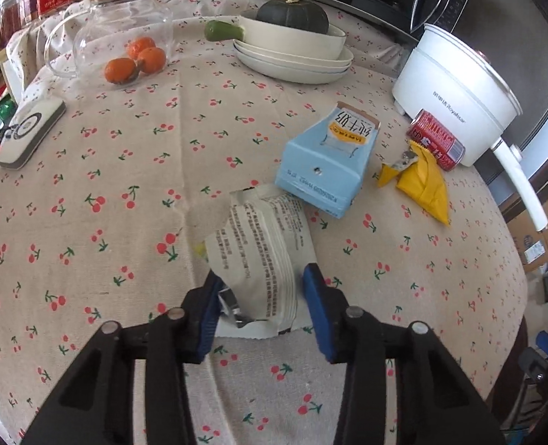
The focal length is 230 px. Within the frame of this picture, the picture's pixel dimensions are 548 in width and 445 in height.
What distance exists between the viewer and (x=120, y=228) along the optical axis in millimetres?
121

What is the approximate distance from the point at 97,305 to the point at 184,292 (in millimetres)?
56

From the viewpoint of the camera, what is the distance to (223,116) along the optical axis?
19.1 cm

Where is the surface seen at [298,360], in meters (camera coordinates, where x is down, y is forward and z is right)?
(0.079, 0.114, 0.015)

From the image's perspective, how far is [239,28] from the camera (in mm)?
203

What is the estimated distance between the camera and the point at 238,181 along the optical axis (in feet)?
0.53

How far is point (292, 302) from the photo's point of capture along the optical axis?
11.4 cm

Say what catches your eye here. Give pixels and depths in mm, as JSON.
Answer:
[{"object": "bench", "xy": [107, 202], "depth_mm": 125}, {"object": "white wrapper", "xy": [259, 254], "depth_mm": 114}]

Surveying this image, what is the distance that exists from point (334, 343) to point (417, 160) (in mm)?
210

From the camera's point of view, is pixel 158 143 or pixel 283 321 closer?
pixel 283 321

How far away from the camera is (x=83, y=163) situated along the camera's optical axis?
0.430 ft

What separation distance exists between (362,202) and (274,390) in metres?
0.16

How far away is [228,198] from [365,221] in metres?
0.11

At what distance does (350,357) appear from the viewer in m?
0.06

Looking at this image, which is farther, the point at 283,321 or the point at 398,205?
the point at 398,205

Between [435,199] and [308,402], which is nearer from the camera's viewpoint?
[308,402]

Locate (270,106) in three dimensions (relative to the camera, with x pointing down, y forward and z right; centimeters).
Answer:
(-12.1, 21.6, -0.3)

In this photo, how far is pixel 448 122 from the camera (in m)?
0.24
